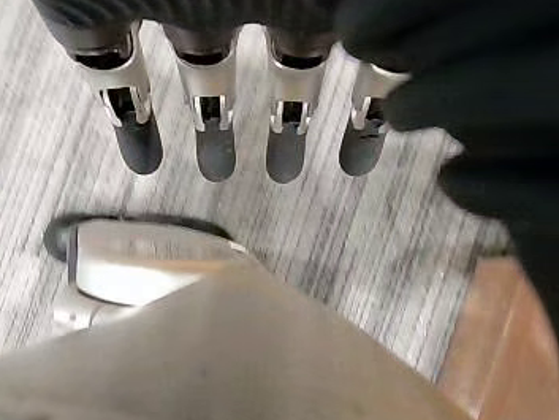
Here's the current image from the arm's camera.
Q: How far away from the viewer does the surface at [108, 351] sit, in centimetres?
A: 10.5 centimetres.
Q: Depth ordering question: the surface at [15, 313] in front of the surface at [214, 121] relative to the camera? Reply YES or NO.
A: NO.
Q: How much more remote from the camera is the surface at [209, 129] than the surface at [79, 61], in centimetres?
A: 6.2 centimetres.
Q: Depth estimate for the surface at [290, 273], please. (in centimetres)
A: 49.3 centimetres.
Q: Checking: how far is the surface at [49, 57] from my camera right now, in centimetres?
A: 45.6 centimetres.
